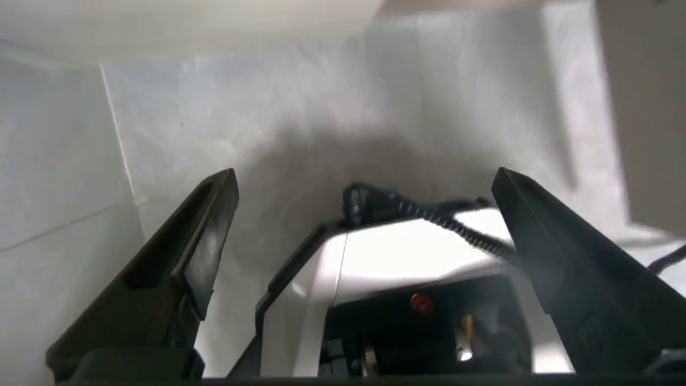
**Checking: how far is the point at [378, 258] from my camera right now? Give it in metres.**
0.461 metres

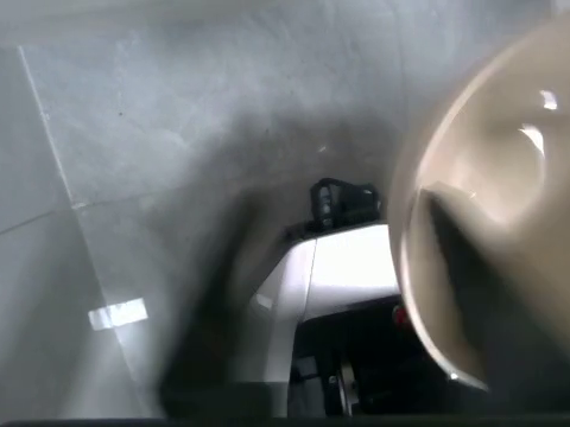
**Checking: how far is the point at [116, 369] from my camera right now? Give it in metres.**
0.695 metres

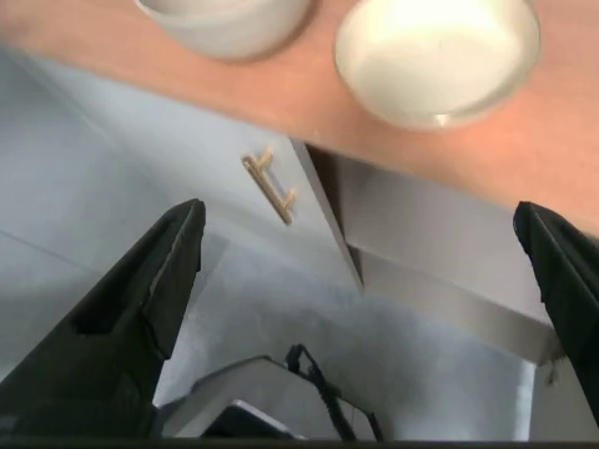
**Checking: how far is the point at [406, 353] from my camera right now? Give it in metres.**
0.970 metres

